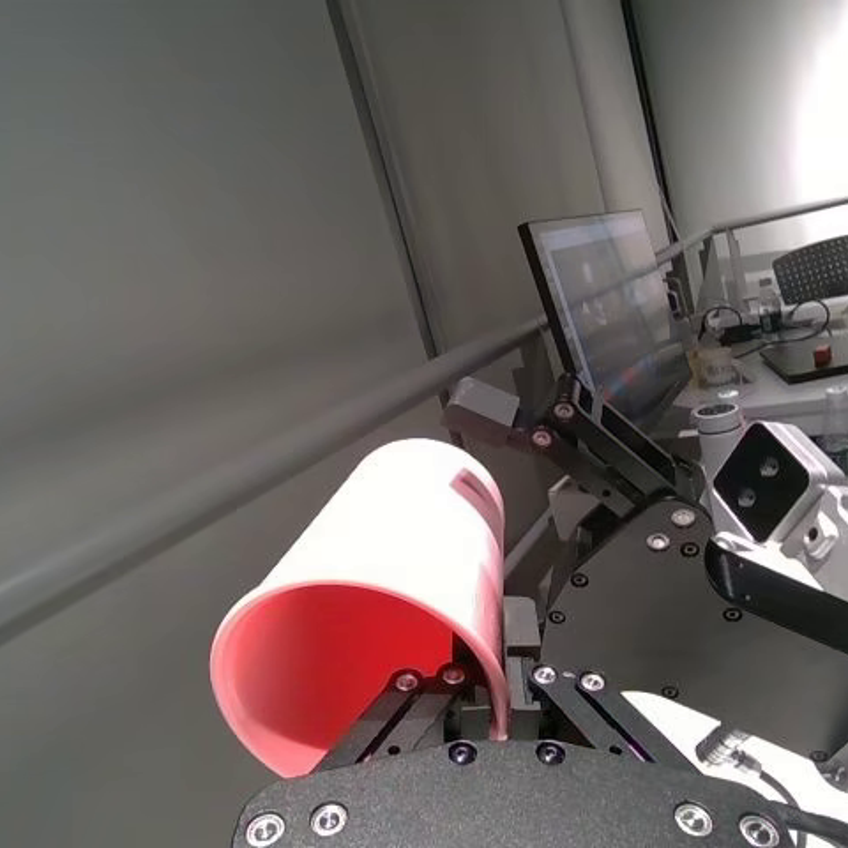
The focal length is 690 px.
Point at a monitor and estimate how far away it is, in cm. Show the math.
Location: (617, 340)
Opposite edges: (579, 218), (646, 425)
Size in pixels = sqrt((646 - 579)^2 + (425 - 218)^2) = 218 px
Actual size: about 35.6 cm
Distance = focal length * actual size / size in pixels = 690 * 35.6 / 218 = 112.7 cm
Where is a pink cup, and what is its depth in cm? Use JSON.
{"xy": [394, 573], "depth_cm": 14.6}
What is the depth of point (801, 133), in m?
2.904
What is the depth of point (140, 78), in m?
0.843
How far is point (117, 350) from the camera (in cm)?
78.1
